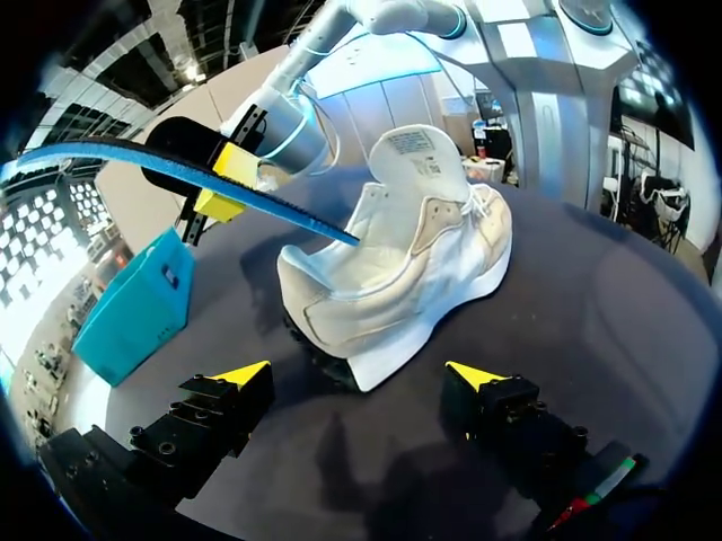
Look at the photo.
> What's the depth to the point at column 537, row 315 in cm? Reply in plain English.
The camera is separated from the point at column 537, row 315 by 18 cm.
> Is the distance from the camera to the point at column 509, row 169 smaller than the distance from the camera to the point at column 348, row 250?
nope
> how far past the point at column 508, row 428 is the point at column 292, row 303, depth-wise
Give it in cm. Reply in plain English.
Measured from the camera, the point at column 292, row 303 sits behind the point at column 508, row 428 by 10 cm.
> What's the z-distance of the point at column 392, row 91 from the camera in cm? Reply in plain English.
The point at column 392, row 91 appears at a camera distance of 197 cm.
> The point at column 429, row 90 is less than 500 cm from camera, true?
yep
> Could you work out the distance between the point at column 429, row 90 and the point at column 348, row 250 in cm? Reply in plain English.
In the real scene, the point at column 429, row 90 and the point at column 348, row 250 are separated by 305 cm, point to point.
